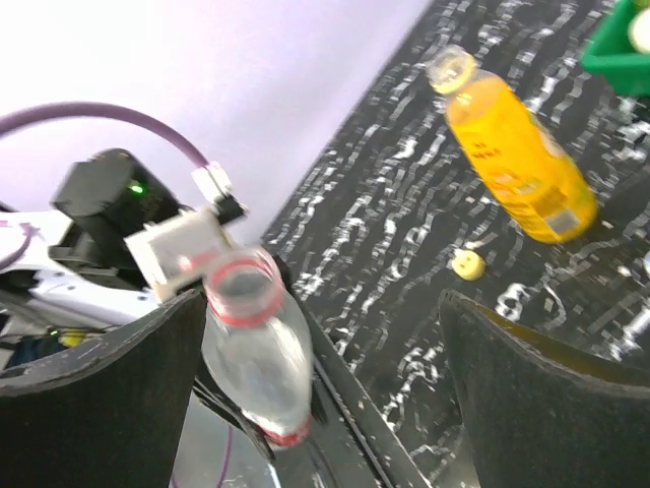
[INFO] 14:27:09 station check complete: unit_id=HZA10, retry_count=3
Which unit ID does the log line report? The log line reports the unit ID HZA10.
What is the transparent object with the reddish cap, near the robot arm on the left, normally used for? It is normally used for holding liquids, such as drinks.
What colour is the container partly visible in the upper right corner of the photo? The container in the upper right corner is green.
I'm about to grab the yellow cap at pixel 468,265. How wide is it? Roughly 3.8 centimeters.
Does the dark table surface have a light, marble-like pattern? Yes, the dark table surface has a light, marble-like pattern.
